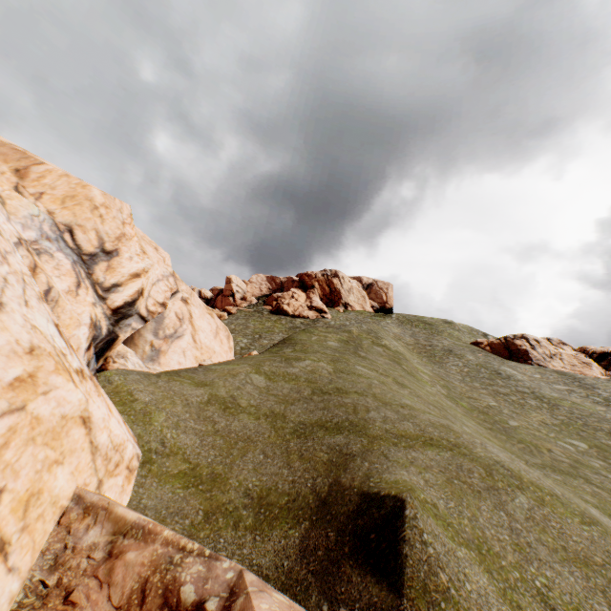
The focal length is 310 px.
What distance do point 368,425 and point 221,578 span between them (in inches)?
263

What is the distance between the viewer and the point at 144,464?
313 inches

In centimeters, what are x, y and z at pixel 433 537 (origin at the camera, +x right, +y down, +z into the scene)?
(216, 391, 514)

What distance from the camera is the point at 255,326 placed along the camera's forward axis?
53.2m

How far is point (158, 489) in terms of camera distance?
24.2 feet

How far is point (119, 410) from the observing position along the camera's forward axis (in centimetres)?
932

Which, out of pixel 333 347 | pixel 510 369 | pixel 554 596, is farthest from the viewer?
pixel 510 369

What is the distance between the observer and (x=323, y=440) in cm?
945

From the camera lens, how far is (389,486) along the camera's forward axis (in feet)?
21.5

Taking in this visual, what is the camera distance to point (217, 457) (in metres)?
8.73

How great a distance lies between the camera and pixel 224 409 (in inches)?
440

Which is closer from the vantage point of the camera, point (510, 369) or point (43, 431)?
point (43, 431)

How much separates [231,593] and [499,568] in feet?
15.6

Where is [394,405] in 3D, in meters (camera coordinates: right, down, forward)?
(3.56, 3.98, 12.18)

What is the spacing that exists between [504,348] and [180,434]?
182ft

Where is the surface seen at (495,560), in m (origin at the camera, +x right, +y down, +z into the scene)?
(3.49, 4.68, 5.60)

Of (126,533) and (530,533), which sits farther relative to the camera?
(530,533)

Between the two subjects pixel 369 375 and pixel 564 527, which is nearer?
pixel 564 527

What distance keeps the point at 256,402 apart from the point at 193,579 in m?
7.82

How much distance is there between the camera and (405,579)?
180 inches

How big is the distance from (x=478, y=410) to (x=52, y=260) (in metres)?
25.8

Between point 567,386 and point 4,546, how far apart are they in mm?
45850

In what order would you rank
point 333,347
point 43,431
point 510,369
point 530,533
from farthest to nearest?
point 510,369, point 333,347, point 530,533, point 43,431
